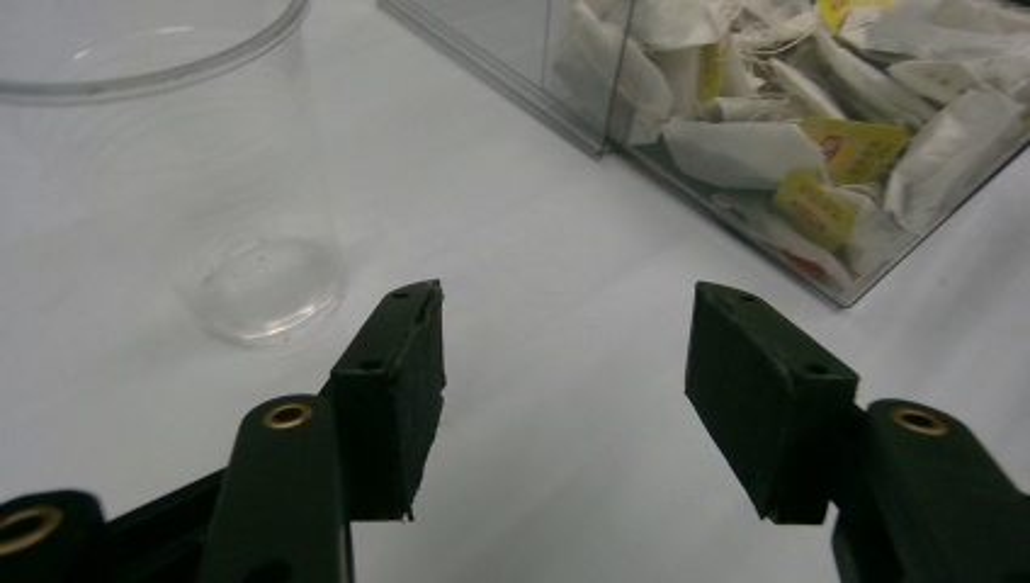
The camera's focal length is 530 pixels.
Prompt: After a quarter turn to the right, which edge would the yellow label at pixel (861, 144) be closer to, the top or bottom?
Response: bottom

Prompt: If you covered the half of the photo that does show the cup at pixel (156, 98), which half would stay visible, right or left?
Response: right

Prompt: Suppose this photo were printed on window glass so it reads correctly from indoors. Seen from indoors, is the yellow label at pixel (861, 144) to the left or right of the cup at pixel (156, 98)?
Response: right

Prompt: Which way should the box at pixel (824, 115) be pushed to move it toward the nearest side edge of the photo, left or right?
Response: right

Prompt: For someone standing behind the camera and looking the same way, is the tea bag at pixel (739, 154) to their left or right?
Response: right

